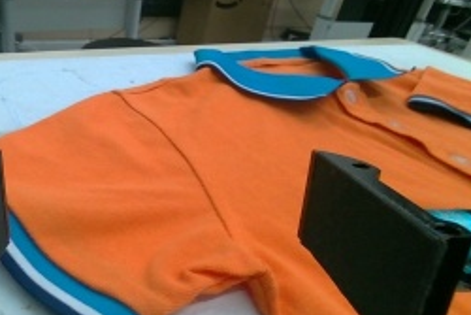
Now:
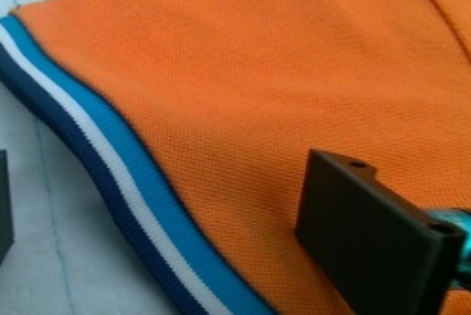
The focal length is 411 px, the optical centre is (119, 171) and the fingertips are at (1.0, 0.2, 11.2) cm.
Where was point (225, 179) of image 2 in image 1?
[57, 225]
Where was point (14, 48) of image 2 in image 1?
out of view
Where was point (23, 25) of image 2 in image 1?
out of view
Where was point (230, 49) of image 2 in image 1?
[65, 173]
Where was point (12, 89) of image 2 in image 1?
out of view
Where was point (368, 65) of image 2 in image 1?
[142, 177]
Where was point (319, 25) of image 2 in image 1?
[116, 161]
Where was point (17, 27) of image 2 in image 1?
out of view
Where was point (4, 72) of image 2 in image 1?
out of view
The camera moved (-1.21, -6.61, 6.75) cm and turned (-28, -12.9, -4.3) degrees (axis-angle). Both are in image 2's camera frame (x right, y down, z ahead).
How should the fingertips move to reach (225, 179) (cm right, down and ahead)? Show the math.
Match in image 1: (57, 225)
Lens distortion: small
Without the rotation = (57, 225) rotated by (28, 12.9, 4.3) degrees = (155, 15)
Disparity in y = 15 - 179 = -164 px
Pixels from centre = 15 - 171 = -156 px
Depth = (focal length · move down - pixels from centre · move ahead) / disparity = (411 · (-6.61) - (-156) · 6.75) / (-164) = (-2716.71 - (-1053)) / (-164) = -1663.71 / (-164) = 10.1 cm
Right of the camera = (x - centre x) · depth / focal length = (225 - 119) · 10.1 / 411 = 2.6 cm
Down from the camera = (y - centre y) · depth / focal length = (179 - 171) · 10.1 / 411 = 0.2 cm
Offset = (right, down, depth) - fingertips = (2.6, 0.2, 10.1) - (1.0, 0.2, 11.2) = (1.6, 0.0, -1.1) cm
If I closed now, would that point be between the fingertips? yes
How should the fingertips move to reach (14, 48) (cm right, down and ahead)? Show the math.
Match in image 1: out of view, so can't triangulate
Estimated depth ≈ 11.9 cm
Right of the camera = (x - centre x) · depth / focal length = (14 - 119) · 11.9 / 411 = -3.0 cm
Down from the camera = (y - centre y) · depth / focal length = (48 - 171) · 11.9 / 411 = -3.6 cm
Offset = (right, down, depth) - fingertips = (-3.0, -3.6, 11.9) - (1.0, 0.2, 11.2) = (-4.0, -3.8, 0.7) cm
If I closed now, would that point be between the fingertips? no
